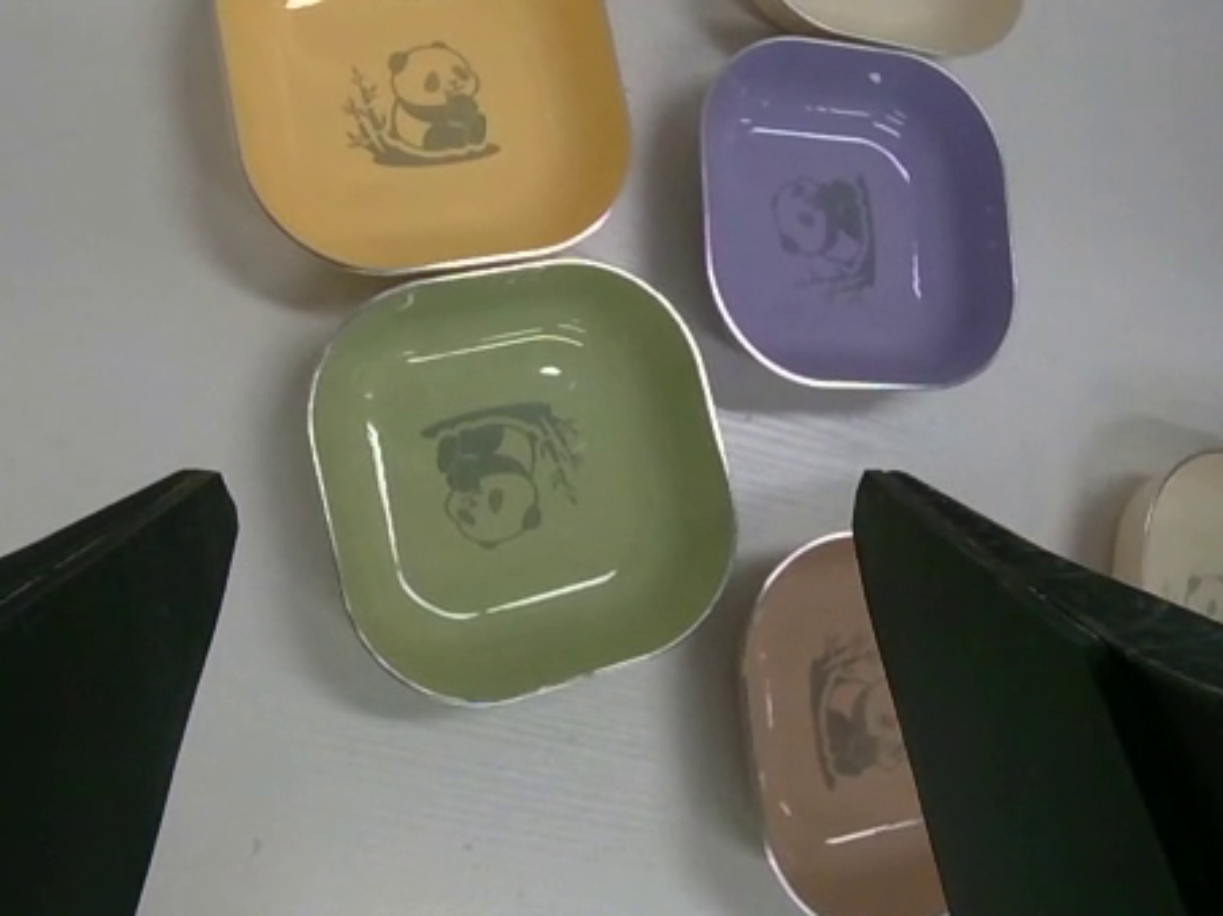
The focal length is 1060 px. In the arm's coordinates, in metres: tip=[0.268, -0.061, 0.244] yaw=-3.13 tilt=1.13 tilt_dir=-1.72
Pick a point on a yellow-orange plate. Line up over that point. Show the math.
Yellow-orange plate: at (419, 41)
Spot straight below the gripper: (350, 564)
Error right in the image ~ 0.017 m
Error up in the image ~ 0.197 m
Image right, in the arm's axes = (cos(yaw), sin(yaw)) = (cos(-3.13), sin(-3.13)) = (-1.000, -0.012)
Image up, in the arm's axes = (-sin(yaw), cos(yaw)) = (0.012, -1.000)
Move = error right * image right + error up * image up = 0.017 * (-1.000, -0.012) + 0.197 * (0.012, -1.000) = (-0.015, -0.197) m
New position = tip + move = (0.268, -0.061) + (-0.015, -0.197) = (0.253, -0.258) m
Distance to move = sqrt((-0.015)**2 + (-0.197)**2) = 0.198 m
Lined up before the move (within 0.02 m)? 0.198 >= 0.02, so no
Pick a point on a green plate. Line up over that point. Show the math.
Green plate: at (514, 439)
Spot straight below the gripper: (350, 564)
Error right in the image ~ 0.059 m
Error up in the image ~ 0.046 m
Image right, in the arm's axes = (cos(yaw), sin(yaw)) = (cos(-3.13), sin(-3.13)) = (-1.000, -0.012)
Image up, in the arm's axes = (-sin(yaw), cos(yaw)) = (0.012, -1.000)
Move = error right * image right + error up * image up = 0.059 * (-1.000, -0.012) + 0.046 * (0.012, -1.000) = (-0.058, -0.047) m
New position = tip + move = (0.268, -0.061) + (-0.058, -0.047) = (0.210, -0.108) m
Distance to move = sqrt((-0.058)**2 + (-0.047)**2) = 0.075 m
Lined up before the move (within 0.02 m)? 0.075 >= 0.02, so no
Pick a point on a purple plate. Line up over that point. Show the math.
Purple plate: at (857, 231)
Spot straight below the gripper: (350, 564)
Error right in the image ~ 0.210 m
Error up in the image ~ 0.145 m
Image right, in the arm's axes = (cos(yaw), sin(yaw)) = (cos(-3.13), sin(-3.13)) = (-1.000, -0.012)
Image up, in the arm's axes = (-sin(yaw), cos(yaw)) = (0.012, -1.000)
Move = error right * image right + error up * image up = 0.210 * (-1.000, -0.012) + 0.145 * (0.012, -1.000) = (-0.208, -0.148) m
New position = tip + move = (0.268, -0.061) + (-0.208, -0.148) = (0.060, -0.209) m
Distance to move = sqrt((-0.208)**2 + (-0.148)**2) = 0.255 m
Lined up before the move (within 0.02 m)? 0.255 >= 0.02, so no
